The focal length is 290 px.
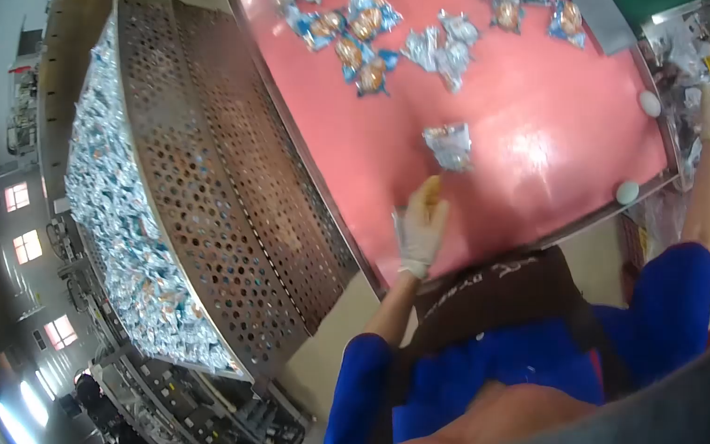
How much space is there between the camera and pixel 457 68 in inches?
18.65

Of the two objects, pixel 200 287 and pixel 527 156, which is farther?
pixel 527 156

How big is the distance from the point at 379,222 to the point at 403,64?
14.27 inches

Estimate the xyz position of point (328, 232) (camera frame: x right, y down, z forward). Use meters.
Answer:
(-0.064, 0.025, 0.690)

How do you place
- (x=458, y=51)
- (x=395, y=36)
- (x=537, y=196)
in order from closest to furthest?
(x=458, y=51), (x=537, y=196), (x=395, y=36)

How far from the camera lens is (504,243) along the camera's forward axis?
0.584m

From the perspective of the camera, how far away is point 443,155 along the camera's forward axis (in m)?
0.527

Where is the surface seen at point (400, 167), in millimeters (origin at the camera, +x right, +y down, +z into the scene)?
(100, -119, 616)

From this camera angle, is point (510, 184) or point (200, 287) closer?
point (200, 287)

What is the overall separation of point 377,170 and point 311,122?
195 mm

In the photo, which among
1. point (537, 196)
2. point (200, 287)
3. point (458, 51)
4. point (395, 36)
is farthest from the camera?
point (395, 36)

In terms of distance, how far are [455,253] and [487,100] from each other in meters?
0.343

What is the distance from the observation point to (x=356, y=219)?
0.694m

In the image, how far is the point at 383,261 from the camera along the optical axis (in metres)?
0.697

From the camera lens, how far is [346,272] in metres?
0.690

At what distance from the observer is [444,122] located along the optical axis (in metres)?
0.544

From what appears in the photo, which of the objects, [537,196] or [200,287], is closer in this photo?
[200,287]

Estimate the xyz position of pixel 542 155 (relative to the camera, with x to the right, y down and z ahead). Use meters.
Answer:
(0.378, -0.130, 0.482)

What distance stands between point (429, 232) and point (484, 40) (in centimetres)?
40.1

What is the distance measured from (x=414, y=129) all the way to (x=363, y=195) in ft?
0.642

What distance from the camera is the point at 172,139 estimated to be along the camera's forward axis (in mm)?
396

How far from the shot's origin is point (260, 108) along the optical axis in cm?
61.5

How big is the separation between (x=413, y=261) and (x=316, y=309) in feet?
0.749
